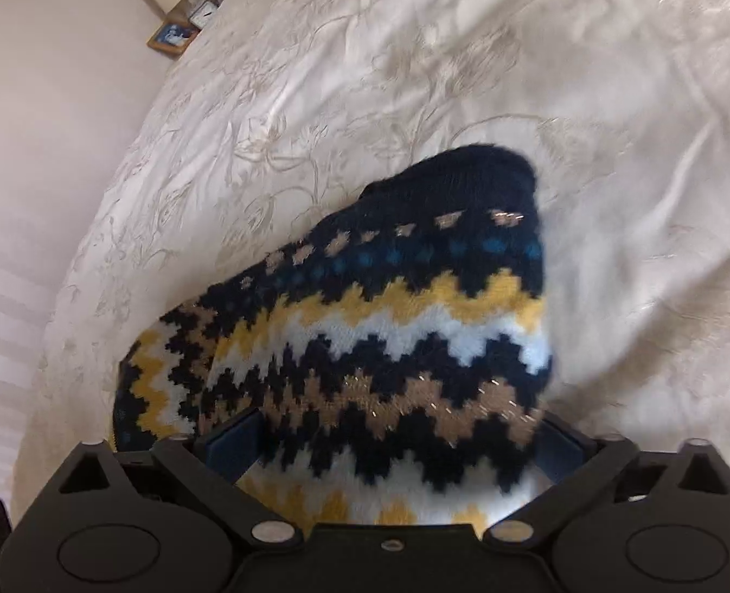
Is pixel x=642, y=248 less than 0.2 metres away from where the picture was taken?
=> Yes.
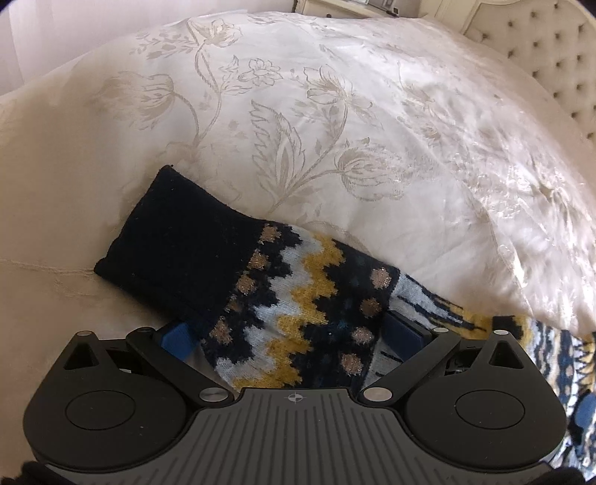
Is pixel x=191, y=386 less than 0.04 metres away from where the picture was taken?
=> No.
